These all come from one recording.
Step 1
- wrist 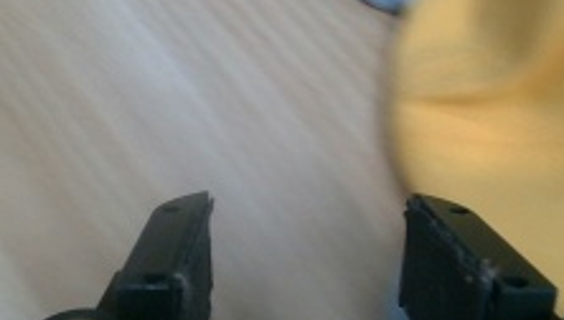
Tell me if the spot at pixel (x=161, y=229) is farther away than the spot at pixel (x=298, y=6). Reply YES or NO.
NO.
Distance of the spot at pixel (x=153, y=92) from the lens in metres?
Approximately 0.153 metres.
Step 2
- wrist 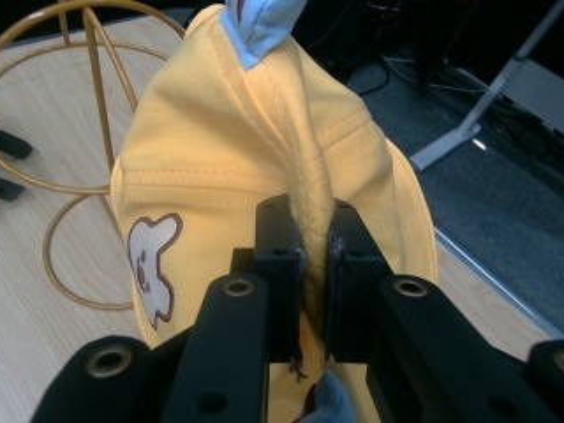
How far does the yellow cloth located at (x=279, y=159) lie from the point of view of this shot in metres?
Estimated at 0.108 metres.
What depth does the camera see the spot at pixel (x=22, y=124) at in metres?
Estimated at 0.476 metres.
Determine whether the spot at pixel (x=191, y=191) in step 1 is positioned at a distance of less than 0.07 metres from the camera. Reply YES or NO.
NO.
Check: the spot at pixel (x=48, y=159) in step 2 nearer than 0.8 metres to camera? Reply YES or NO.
YES.
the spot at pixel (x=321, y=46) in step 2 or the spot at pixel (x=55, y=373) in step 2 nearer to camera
The closer one is the spot at pixel (x=55, y=373) in step 2.
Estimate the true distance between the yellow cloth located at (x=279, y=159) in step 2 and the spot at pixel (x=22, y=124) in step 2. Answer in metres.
Roughly 0.507 metres.
